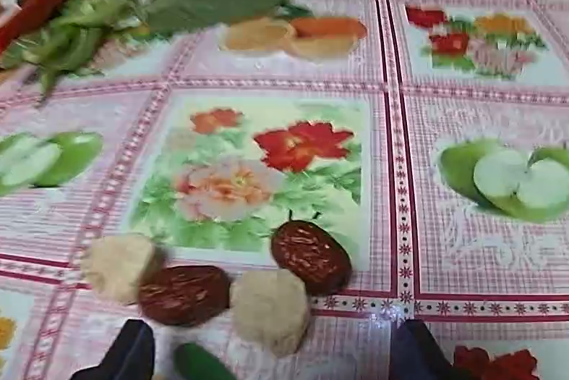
- Suppose the pale chunks is pushed on its left side, camera view. Does it slide toward the dates?
- No.
- If a line-scan sensor read this frame column by column starting from the left edge, which would it capture first, the dates or the pale chunks?
- The dates.
